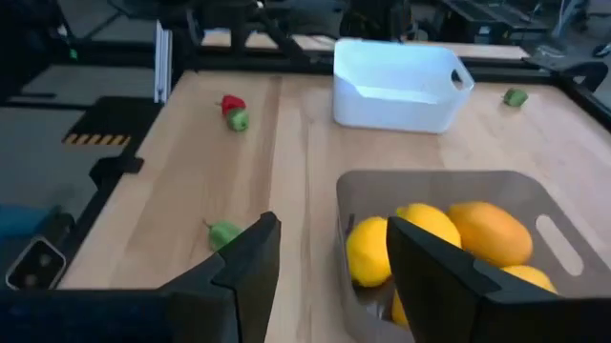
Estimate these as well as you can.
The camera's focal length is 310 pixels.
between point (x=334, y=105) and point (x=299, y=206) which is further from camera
point (x=334, y=105)
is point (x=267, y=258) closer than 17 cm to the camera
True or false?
true
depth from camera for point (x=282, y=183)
38.8 cm
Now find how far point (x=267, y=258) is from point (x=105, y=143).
198.8 cm
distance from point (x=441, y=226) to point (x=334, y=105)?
25.0 cm
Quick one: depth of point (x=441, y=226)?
28.4 cm
